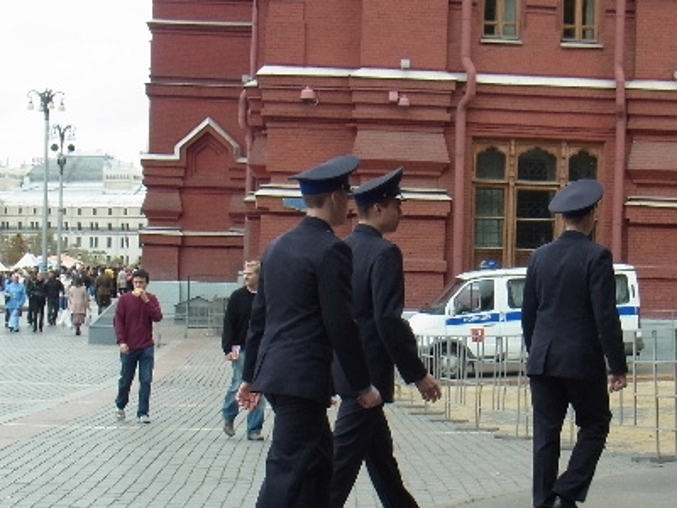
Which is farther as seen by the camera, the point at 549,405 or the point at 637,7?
the point at 637,7

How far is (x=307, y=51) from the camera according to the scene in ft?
93.3

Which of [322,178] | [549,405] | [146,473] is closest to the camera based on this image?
[322,178]

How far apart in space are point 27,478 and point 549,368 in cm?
489

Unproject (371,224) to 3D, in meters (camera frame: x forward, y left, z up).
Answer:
(8.20, -0.18, 0.16)

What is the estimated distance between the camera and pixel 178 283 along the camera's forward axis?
4053 centimetres

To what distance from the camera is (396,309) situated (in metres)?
8.04

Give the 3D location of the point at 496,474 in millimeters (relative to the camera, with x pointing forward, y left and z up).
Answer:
(12330, -1305, -1822)

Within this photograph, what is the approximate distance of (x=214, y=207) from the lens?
41444 millimetres

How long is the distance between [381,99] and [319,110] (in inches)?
49.1

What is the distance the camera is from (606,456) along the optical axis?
13471 millimetres

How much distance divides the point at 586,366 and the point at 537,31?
2042 centimetres

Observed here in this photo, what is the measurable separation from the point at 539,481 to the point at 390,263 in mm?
1792

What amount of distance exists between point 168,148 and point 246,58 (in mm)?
3374

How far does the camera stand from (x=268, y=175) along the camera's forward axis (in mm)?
28877

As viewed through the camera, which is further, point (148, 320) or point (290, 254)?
point (148, 320)

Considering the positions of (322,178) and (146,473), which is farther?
(146,473)

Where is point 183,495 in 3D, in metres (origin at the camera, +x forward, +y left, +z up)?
(11.08, 1.14, -1.77)

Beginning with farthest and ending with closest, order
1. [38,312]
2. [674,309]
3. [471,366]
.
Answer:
[38,312] > [674,309] > [471,366]

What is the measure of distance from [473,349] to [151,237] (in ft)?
67.7

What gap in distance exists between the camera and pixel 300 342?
7256 millimetres

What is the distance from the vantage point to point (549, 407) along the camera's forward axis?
8.93 metres

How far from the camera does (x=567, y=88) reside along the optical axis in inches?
1115
